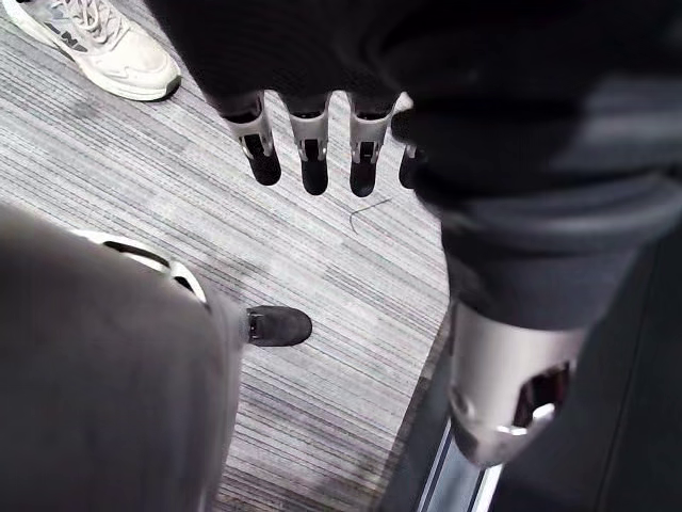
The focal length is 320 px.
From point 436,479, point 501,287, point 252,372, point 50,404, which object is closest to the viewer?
point 501,287

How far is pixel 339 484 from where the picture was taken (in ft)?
1.768

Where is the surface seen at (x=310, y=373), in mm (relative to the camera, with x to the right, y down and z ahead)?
(-68, 187, 556)

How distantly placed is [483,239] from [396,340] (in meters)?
0.570

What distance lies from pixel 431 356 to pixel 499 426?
567mm

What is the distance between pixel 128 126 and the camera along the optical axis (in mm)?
523

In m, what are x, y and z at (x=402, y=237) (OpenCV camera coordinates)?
(0.105, -0.057, 0.649)

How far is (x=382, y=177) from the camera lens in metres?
0.654

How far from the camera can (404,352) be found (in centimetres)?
61.1

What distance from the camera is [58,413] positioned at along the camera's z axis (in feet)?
0.298

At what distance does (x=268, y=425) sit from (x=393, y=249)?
383 millimetres

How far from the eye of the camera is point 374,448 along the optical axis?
56.6 centimetres

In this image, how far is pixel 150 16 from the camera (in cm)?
55.8

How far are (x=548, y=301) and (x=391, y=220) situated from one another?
0.590m

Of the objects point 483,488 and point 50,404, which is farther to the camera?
point 483,488

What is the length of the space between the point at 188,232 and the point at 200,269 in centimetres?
6.5

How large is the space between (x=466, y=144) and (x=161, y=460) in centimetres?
15.6

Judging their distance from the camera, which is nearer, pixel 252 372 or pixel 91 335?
pixel 91 335

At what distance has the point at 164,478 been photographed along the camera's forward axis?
5.08 inches

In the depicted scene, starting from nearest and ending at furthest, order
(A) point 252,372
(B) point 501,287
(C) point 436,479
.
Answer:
(B) point 501,287 → (C) point 436,479 → (A) point 252,372

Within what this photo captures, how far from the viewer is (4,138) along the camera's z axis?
0.471 metres

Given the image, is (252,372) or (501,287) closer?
(501,287)

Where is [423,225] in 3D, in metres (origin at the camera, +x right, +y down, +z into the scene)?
(0.152, -0.083, 0.667)
